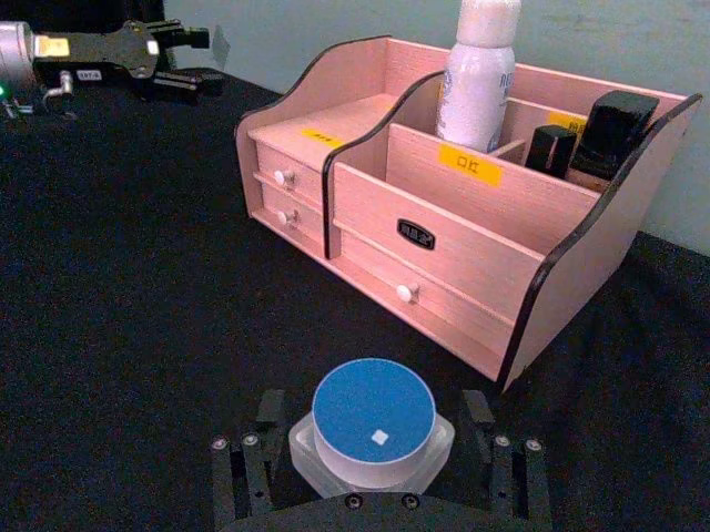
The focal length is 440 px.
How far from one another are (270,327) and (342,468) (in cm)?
14.8

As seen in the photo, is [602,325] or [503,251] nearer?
[503,251]

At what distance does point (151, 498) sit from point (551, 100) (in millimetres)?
380

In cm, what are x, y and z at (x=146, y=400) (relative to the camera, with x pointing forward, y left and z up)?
(26.1, 12.3, -8.1)

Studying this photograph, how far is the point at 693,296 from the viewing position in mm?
332

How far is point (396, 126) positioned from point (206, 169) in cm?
27.6

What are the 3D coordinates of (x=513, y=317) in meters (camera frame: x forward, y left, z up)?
(0.249, -0.092, -0.029)

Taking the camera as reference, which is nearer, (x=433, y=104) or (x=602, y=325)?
(x=602, y=325)

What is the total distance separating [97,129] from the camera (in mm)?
607

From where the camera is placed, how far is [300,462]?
0.681 ft

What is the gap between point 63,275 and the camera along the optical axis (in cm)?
35.4

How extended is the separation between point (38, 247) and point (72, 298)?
0.092m

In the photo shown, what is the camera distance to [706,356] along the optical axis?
287 mm

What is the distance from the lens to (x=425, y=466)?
0.197m

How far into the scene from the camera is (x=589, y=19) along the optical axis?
0.385 metres

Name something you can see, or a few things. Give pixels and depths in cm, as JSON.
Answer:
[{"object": "blue-lidded jar", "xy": [372, 413], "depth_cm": 18.7}]

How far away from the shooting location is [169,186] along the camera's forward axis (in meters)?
0.475
